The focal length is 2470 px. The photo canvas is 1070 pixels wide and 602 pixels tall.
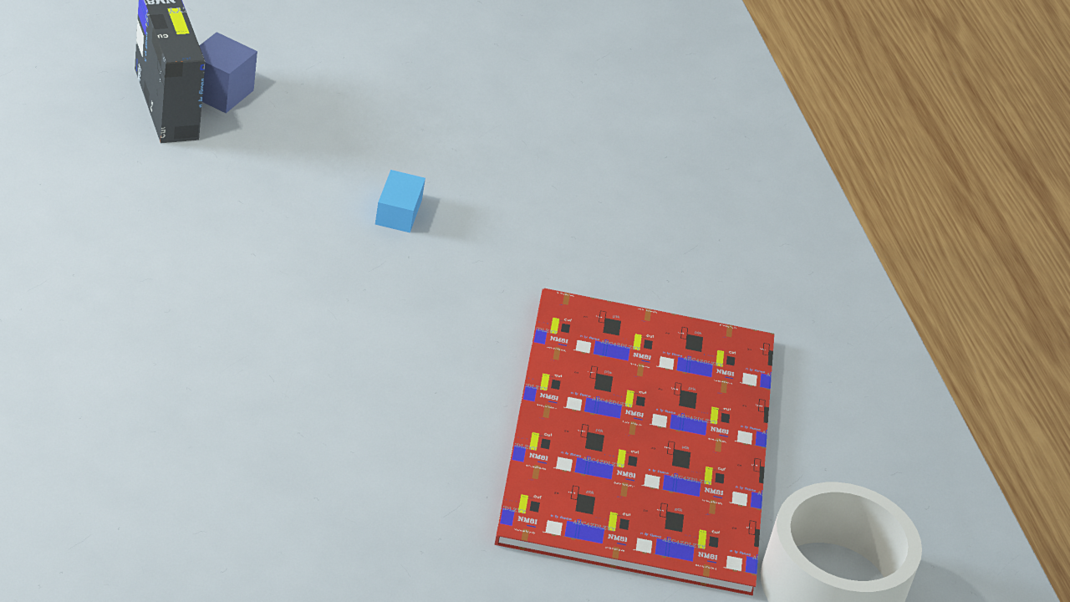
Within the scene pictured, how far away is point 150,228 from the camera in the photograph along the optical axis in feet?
5.748

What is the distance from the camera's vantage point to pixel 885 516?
1587 mm

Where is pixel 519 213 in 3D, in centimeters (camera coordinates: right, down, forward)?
(-1.1, -6.5, 182.7)

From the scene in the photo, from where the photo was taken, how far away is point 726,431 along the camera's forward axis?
1.672 metres

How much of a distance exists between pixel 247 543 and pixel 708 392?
0.348 meters

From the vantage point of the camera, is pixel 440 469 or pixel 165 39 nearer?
pixel 440 469

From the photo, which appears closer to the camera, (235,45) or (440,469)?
(440,469)

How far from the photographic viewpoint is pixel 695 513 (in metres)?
1.610

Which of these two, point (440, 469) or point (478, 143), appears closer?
point (440, 469)

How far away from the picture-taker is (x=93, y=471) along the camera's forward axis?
61.79 inches

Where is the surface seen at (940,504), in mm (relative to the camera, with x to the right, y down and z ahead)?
(273, 137, 1665)

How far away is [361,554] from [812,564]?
0.282 m

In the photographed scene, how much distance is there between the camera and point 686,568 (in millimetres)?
1572

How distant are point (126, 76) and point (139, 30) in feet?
0.141

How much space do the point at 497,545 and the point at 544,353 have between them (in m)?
0.178

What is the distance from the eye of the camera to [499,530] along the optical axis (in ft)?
5.157

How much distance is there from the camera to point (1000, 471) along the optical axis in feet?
8.841

